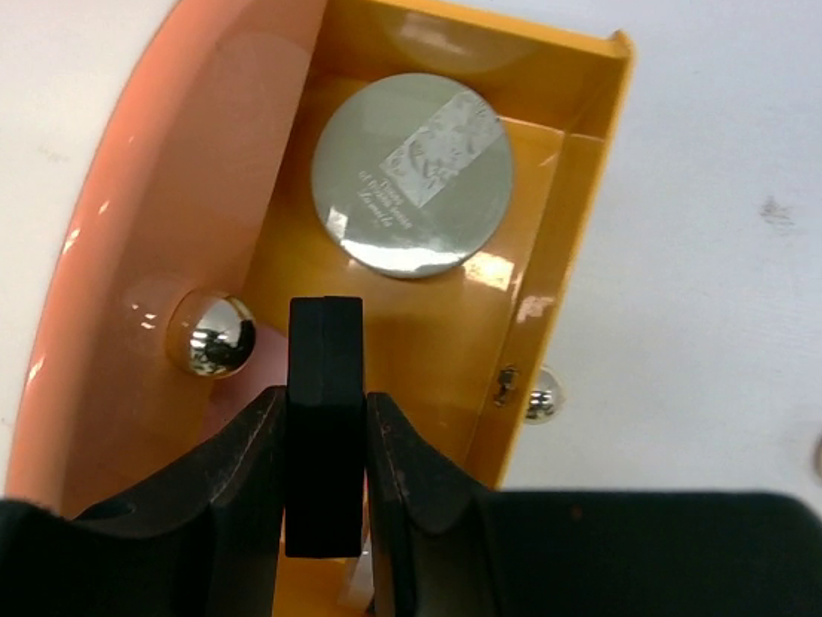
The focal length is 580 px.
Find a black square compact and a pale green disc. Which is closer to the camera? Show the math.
Black square compact: at (326, 353), depth ≈ 14.0 cm
Pale green disc: at (412, 173), depth ≈ 21.6 cm
Depths: 14.0 < 21.6
Answer: black square compact
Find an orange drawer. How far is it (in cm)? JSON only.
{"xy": [574, 235], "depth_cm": 17.4}
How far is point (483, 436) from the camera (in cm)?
22.6
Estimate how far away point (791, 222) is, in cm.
31.7
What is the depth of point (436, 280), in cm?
24.3
